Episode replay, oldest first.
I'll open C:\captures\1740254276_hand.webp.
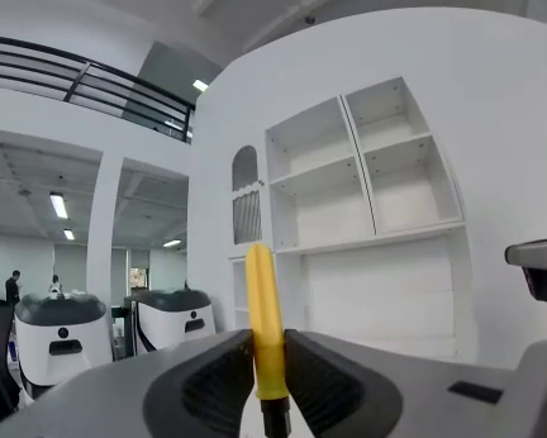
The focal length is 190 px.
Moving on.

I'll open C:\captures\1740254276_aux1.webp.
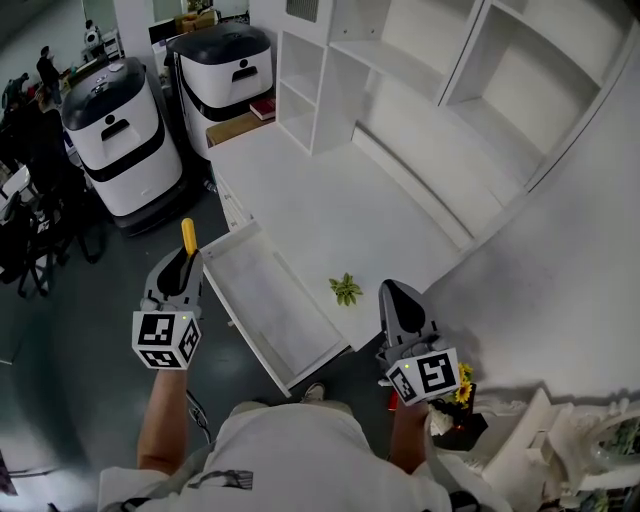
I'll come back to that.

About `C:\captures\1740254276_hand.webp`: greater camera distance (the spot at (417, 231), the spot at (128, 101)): The spot at (128, 101).
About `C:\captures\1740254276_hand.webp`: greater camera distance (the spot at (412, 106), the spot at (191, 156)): The spot at (191, 156).
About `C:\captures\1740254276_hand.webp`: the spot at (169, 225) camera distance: 416.6 cm.
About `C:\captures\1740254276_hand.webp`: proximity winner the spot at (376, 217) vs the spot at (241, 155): The spot at (376, 217).
